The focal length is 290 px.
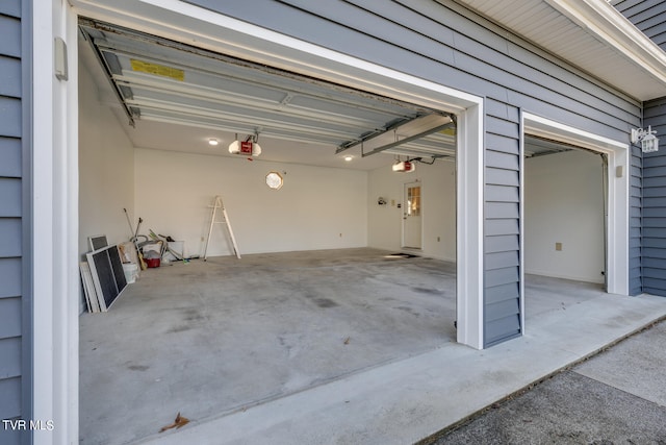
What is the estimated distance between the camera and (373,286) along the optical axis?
4324 millimetres

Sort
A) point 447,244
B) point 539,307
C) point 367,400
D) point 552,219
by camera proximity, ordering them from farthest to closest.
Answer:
point 447,244 > point 552,219 > point 539,307 > point 367,400

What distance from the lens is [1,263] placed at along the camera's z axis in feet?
3.07

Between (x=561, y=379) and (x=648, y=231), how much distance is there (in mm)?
3375

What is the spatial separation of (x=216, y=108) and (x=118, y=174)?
271 cm

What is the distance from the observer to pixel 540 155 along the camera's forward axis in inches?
208

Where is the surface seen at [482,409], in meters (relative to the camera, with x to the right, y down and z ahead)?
(0.80, 0.99, 1.53)

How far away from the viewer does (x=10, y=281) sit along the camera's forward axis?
946 millimetres

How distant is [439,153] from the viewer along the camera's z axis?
19.6 ft

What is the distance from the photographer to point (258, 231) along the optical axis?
7.98 meters

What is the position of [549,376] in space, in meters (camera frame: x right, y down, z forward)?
(1.41, 1.00, 1.87)

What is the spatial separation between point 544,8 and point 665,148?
10.1 feet

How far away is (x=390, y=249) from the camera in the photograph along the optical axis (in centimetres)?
868

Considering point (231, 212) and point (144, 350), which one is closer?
point (144, 350)

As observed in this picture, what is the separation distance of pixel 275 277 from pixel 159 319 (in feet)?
7.11

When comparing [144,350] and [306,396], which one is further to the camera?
[144,350]

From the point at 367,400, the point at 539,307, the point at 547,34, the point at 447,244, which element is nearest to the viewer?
the point at 367,400

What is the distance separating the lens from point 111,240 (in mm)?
4488

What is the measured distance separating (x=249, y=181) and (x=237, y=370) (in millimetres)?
6429

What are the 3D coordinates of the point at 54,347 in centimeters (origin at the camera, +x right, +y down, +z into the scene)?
(-100, 45, 103)

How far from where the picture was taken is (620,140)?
11.3 feet

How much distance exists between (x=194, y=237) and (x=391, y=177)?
5694mm

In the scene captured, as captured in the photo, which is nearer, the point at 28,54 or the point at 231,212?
the point at 28,54
